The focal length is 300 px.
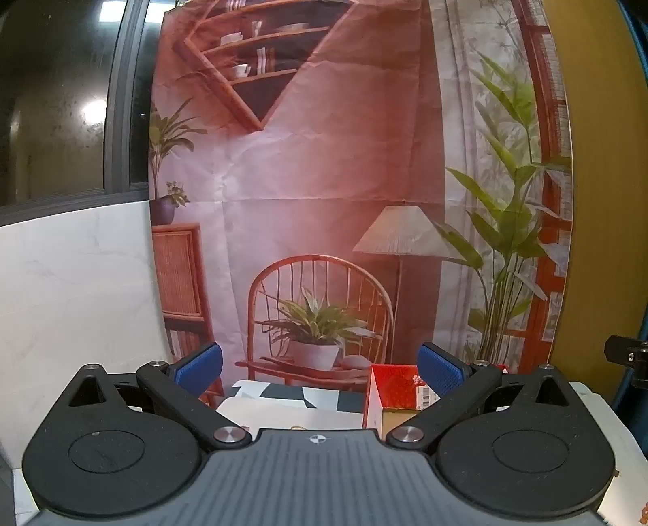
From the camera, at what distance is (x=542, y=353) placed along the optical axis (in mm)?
641

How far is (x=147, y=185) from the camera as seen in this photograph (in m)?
1.075

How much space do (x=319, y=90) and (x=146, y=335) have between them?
1033mm

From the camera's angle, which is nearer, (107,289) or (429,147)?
(429,147)

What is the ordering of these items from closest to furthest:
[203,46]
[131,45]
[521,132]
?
1. [521,132]
2. [203,46]
3. [131,45]

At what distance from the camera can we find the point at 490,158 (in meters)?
0.571

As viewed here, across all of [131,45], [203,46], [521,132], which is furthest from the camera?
[131,45]

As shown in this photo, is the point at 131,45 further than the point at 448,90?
Yes

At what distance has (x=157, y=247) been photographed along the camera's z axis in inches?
33.14

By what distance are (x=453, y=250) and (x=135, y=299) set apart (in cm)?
105.3

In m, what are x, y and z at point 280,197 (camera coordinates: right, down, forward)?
(-0.088, -0.181, 0.718)

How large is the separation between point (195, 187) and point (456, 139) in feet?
2.226

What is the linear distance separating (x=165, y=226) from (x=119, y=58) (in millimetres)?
881

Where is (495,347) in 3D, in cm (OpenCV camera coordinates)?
(47.0, 19.9, 67.7)

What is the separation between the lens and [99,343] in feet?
2.919

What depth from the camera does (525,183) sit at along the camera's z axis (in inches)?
22.14

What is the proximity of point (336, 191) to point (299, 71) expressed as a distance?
0.324 meters

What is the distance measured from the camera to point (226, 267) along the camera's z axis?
31.43 inches

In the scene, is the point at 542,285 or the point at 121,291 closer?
the point at 542,285

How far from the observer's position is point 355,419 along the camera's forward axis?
1.902ft

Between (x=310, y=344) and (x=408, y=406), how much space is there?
32.3 cm

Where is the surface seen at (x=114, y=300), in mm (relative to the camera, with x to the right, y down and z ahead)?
(-738, 105, 922)

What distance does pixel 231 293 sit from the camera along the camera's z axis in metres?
0.812
